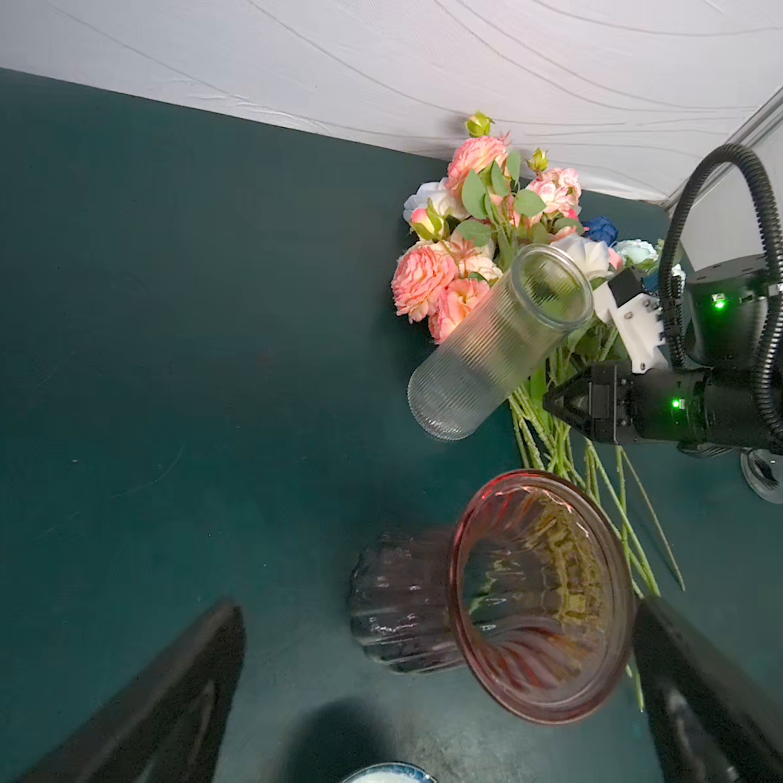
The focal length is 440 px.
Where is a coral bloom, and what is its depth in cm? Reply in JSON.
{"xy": [425, 267], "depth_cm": 43.1}
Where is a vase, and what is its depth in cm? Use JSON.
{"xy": [503, 594], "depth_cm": 22.9}
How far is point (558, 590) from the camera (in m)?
0.223
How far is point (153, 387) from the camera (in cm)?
36.6
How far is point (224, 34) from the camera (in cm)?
44.8
